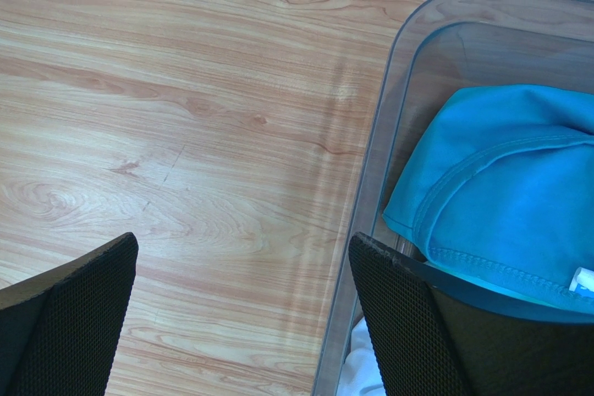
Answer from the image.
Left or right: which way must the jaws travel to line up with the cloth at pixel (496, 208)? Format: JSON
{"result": "right"}
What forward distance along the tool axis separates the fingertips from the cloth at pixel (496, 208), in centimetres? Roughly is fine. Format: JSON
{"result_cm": 5}
